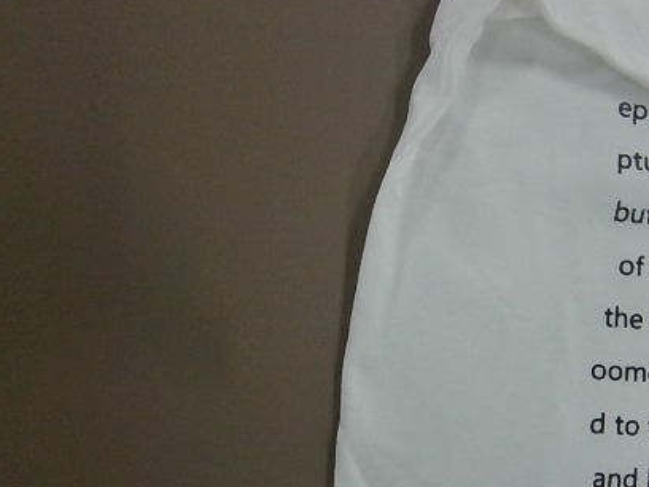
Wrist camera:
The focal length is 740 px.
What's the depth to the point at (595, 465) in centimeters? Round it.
29cm

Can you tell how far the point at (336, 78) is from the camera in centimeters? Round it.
30cm

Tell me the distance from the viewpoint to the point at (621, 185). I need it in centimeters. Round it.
31cm

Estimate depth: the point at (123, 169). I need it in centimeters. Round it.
29cm

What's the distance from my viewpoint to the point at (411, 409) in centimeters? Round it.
29cm

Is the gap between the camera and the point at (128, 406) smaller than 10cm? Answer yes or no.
no

